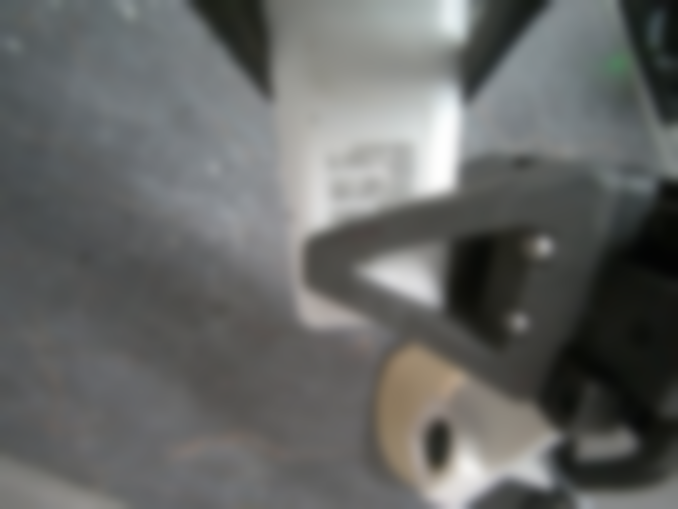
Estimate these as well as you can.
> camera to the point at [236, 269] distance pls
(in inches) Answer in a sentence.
The estimated depth of the point at [236, 269] from the camera is 10.9 in.
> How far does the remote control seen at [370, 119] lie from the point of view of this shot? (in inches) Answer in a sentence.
Relative to the camera, the remote control seen at [370, 119] sits at a depth of 3.1 in.
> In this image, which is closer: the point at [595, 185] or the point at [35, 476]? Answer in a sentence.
Of the point at [595, 185] and the point at [35, 476], the lower depth value goes to the point at [595, 185].
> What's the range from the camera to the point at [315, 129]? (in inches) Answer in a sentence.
From where the picture was taken, the point at [315, 129] is about 3.1 in away.
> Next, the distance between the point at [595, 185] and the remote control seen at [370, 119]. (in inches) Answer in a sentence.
Measured point to point, the point at [595, 185] and the remote control seen at [370, 119] are 2.2 in apart.
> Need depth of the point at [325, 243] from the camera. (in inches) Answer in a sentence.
The point at [325, 243] has a depth from the camera of 3.3 in.
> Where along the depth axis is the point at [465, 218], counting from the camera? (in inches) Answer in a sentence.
As far as I can tell, the point at [465, 218] is 2.8 in from the camera.
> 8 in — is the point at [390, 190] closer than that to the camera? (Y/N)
Y.
